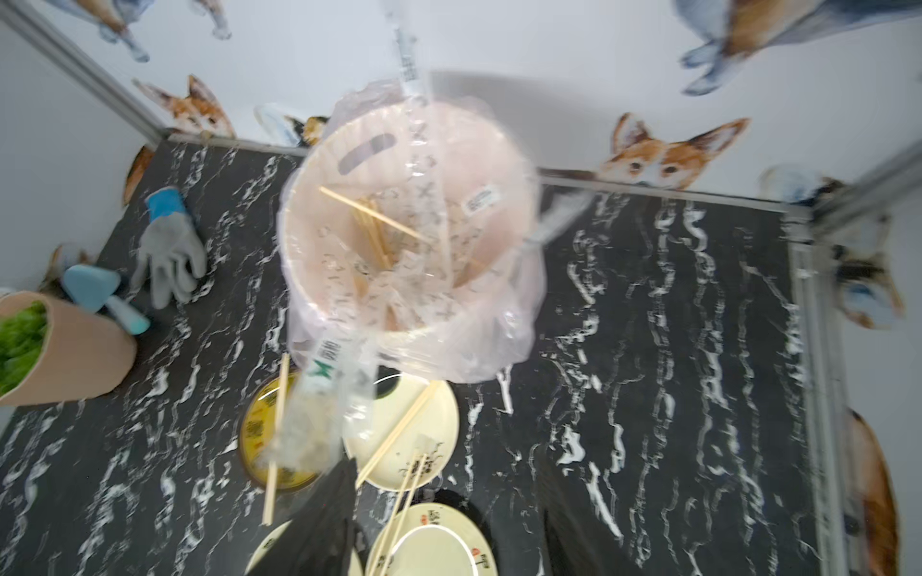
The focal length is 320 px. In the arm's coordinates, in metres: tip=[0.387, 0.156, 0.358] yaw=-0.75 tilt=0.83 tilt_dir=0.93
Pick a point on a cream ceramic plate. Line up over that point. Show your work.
Cream ceramic plate: at (433, 423)
Where the gripper would land: (483, 436)
Error right in the image ≈ -0.065 m
Error up in the image ≈ 0.014 m
Image right, in the arm's axes = (cos(yaw), sin(yaw)) = (cos(-0.75), sin(-0.75)) = (0.732, -0.682)
Image up, in the arm's axes = (-sin(yaw), cos(yaw)) = (0.682, 0.732)
Move = error right * image right + error up * image up = -0.065 * (0.732, -0.682) + 0.014 * (0.682, 0.732) = (-0.038, 0.055) m
Goal = tip + move = (0.387, 0.156) + (-0.038, 0.055) = (0.349, 0.211) m
Length of the move = sqrt((-0.038)^2 + 0.055^2) = 0.067 m
Lined up before moving (within 0.02 m)? 0.067 >= 0.02, so no
